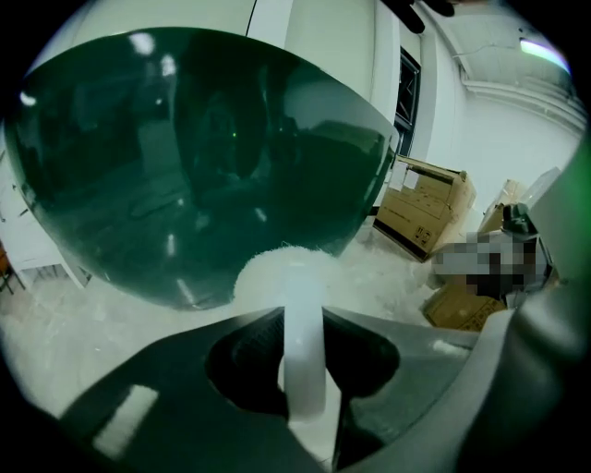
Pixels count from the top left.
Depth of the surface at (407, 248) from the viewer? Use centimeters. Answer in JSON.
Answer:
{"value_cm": 73.3}
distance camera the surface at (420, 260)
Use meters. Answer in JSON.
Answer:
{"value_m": 0.652}
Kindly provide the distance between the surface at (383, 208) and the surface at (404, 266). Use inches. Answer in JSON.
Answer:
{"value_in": 17.6}
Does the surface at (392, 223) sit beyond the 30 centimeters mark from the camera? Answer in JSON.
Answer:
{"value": true}
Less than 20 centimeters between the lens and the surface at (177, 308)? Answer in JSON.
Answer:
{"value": false}
